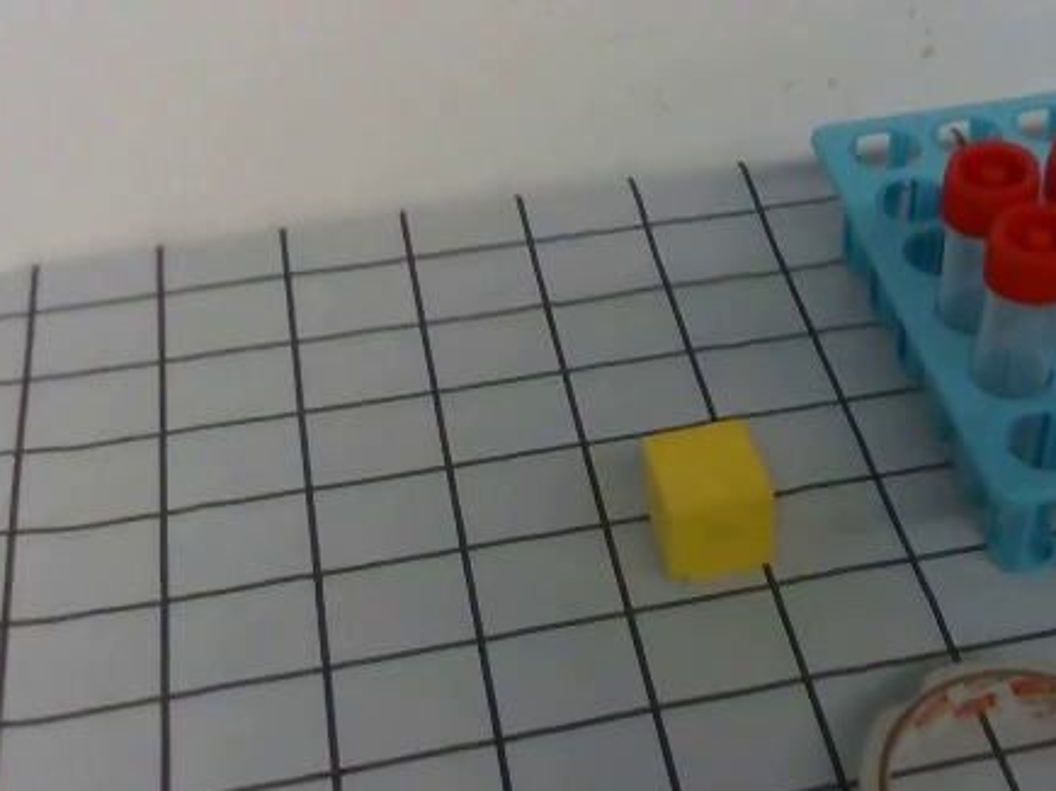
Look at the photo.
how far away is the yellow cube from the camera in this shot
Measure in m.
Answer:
around 0.481 metres
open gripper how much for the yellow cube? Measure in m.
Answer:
around 0.041 metres
